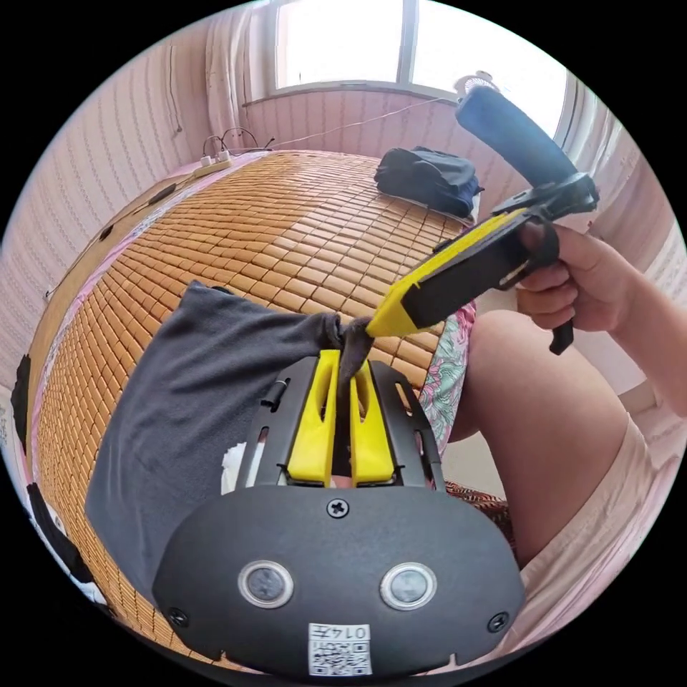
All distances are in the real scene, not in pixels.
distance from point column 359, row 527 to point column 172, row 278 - 451 millimeters
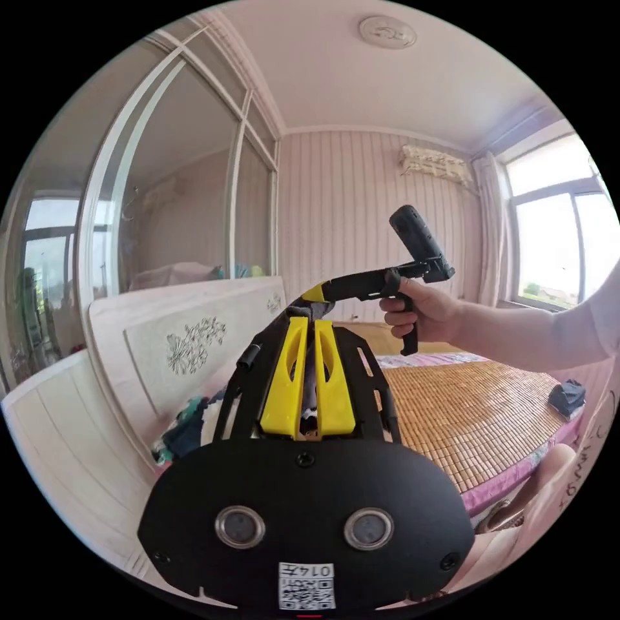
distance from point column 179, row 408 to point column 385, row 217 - 2596 millimeters
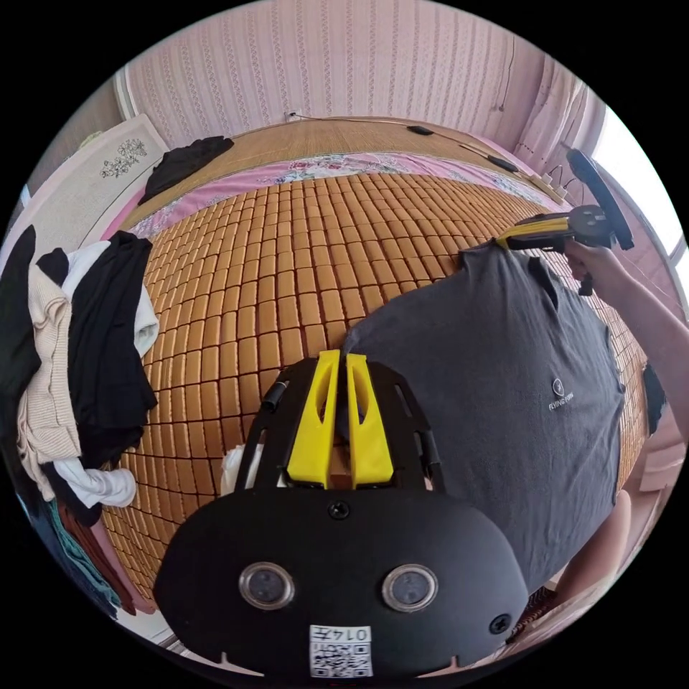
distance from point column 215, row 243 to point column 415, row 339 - 348 millimeters
